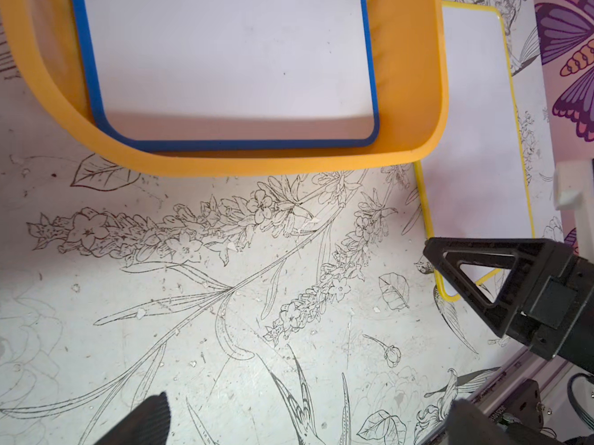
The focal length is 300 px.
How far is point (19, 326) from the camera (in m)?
0.16
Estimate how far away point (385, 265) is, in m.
0.29
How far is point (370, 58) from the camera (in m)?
0.27
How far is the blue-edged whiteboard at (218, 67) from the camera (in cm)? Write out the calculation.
Physical size ≈ 21.5 cm
Endpoints: (84, 67), (372, 67)
Size in pixels = 372 − 84 = 288 px
Distance from the camera = focal length × physical size ÷ size in pixels = 300 × 21.5 ÷ 288 = 22.4 cm
